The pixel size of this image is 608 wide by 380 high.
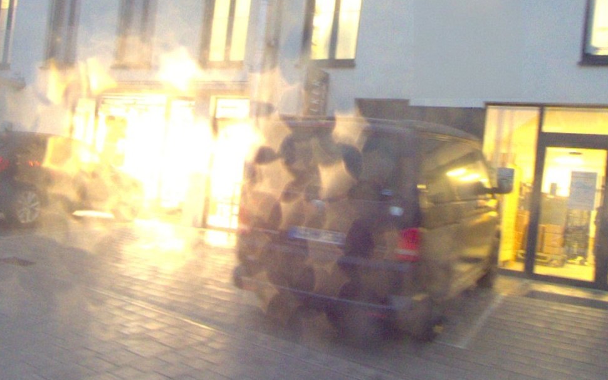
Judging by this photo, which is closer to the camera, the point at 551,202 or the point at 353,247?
the point at 353,247

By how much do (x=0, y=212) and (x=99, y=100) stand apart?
18.0 feet

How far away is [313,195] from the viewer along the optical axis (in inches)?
219

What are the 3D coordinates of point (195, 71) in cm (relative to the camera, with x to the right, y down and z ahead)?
(-239, -250, 1344)

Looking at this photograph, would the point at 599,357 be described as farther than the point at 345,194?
Yes

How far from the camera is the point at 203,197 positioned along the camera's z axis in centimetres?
1322

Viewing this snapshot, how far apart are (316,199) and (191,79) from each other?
28.7 feet

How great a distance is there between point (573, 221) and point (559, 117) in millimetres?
1839

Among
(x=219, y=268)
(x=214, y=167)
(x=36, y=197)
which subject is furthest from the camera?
(x=214, y=167)

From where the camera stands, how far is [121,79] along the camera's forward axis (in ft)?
47.0

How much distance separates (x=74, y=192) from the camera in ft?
34.8

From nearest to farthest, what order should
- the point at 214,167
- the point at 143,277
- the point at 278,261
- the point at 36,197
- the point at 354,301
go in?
the point at 354,301 → the point at 278,261 → the point at 143,277 → the point at 36,197 → the point at 214,167

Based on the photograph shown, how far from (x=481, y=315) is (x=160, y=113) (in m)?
9.22

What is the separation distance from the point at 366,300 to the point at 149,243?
5.14 m

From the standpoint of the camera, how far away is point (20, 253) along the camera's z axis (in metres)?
7.72

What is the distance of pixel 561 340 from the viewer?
20.8ft

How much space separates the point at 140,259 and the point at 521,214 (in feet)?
20.6

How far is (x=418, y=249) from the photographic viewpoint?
5236 mm

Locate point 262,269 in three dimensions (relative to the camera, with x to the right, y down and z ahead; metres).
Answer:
(-0.39, 0.71, 5.73)

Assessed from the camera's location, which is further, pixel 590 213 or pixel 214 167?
pixel 214 167

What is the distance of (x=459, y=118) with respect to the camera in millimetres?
10890

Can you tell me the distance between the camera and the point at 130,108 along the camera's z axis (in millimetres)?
14362

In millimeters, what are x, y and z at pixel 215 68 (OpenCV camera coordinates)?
(-1917, -2499, 13153)
